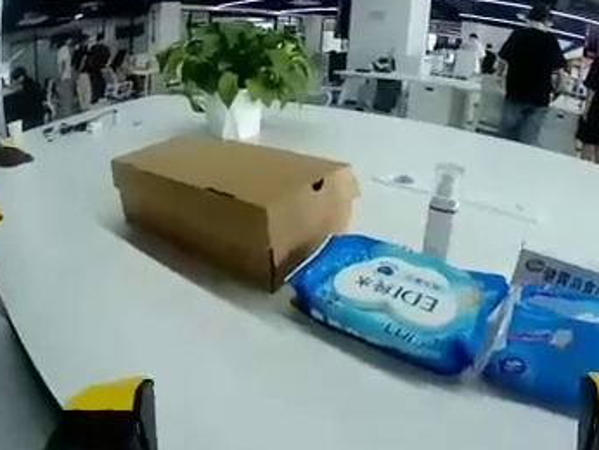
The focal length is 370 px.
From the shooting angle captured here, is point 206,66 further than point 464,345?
Yes

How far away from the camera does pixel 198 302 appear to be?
1.131ft

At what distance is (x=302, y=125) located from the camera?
3.422 feet

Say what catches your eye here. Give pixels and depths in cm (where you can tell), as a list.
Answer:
- potted green plant (238,75): 77.4 cm
- small clear pump bottle (444,213)

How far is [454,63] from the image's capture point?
192.21 inches

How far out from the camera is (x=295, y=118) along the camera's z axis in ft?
3.729

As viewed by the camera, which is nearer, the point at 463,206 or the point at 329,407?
the point at 329,407

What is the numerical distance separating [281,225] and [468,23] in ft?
20.828

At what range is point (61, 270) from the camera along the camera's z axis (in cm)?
38.6

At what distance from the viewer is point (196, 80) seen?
77.6 cm

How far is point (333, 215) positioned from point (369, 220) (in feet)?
0.328

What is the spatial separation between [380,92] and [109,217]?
4.425m

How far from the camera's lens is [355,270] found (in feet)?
1.090

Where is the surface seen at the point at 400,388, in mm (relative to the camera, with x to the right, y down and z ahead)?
(72, 123, 245)

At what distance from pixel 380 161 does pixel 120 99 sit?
552.1 centimetres

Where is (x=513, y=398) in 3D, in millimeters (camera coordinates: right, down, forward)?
(157, 136, 220)

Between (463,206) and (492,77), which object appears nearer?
(463,206)

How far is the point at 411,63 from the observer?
3.702m
